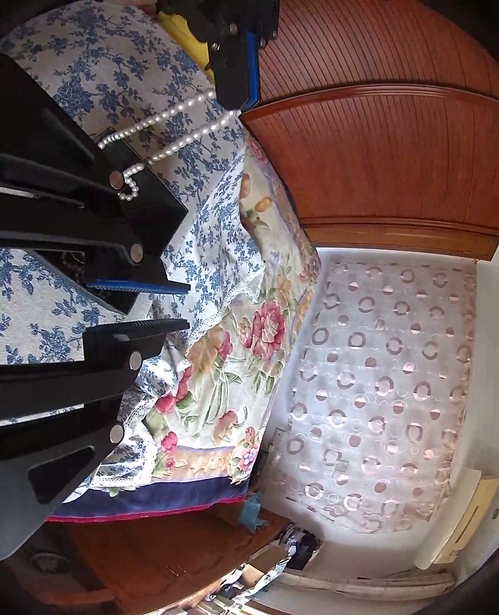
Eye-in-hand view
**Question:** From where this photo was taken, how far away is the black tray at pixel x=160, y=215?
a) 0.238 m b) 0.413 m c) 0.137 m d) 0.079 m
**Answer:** a) 0.238 m

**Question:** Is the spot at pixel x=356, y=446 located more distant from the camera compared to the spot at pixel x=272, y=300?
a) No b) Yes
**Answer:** b) Yes

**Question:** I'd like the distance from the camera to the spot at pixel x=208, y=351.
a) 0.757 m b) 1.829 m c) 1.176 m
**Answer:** a) 0.757 m

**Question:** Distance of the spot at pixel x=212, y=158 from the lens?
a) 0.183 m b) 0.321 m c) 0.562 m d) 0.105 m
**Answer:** b) 0.321 m

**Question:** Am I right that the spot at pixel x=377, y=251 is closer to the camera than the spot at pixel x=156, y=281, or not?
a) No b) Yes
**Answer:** a) No

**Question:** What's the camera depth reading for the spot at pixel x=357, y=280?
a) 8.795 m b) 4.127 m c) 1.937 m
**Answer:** c) 1.937 m

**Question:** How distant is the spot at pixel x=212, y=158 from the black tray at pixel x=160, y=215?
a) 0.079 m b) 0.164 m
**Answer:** b) 0.164 m

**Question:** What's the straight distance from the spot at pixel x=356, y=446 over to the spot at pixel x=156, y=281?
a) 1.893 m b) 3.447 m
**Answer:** a) 1.893 m

